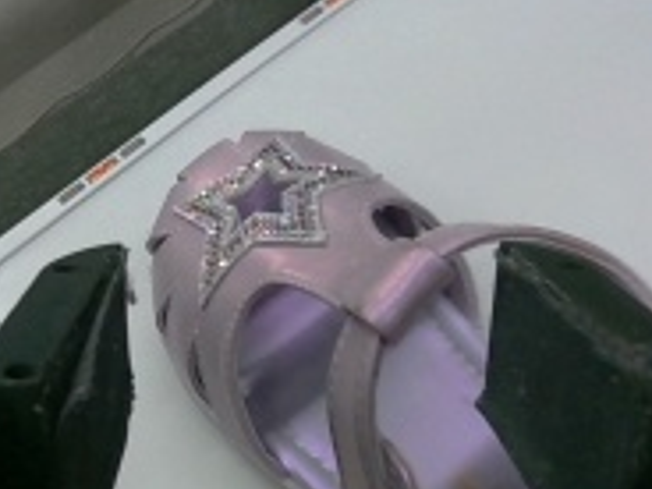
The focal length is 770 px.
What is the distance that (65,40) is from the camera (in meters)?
1.817

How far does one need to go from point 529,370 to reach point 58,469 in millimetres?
54

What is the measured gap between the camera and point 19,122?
166.8 centimetres

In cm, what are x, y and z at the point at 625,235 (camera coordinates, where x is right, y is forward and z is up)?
(7.7, 20.7, 0.2)

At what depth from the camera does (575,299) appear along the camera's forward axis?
8.7 cm

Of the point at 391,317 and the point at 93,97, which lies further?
the point at 93,97

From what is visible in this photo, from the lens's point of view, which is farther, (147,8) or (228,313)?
(147,8)

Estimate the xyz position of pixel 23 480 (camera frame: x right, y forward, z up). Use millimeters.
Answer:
(-29, 71, -23)

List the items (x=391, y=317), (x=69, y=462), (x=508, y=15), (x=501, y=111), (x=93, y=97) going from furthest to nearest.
(x=93, y=97) → (x=508, y=15) → (x=501, y=111) → (x=391, y=317) → (x=69, y=462)

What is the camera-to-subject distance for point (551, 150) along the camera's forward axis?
228mm

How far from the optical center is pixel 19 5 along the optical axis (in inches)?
77.23

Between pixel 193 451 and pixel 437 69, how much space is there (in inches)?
5.75

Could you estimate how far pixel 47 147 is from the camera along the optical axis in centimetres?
159.9

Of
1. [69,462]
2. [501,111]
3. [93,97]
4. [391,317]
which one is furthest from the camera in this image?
[93,97]

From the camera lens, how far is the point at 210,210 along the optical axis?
0.610ft

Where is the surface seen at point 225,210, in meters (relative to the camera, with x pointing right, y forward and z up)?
(-0.024, 0.183, 0.008)

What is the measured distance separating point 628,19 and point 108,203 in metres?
0.178

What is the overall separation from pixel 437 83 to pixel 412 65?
0.49 inches

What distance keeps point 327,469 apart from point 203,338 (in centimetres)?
4.1

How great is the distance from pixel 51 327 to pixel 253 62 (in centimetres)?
21.1

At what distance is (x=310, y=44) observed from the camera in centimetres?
27.9

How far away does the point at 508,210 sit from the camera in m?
0.218

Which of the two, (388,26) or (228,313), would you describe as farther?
(388,26)
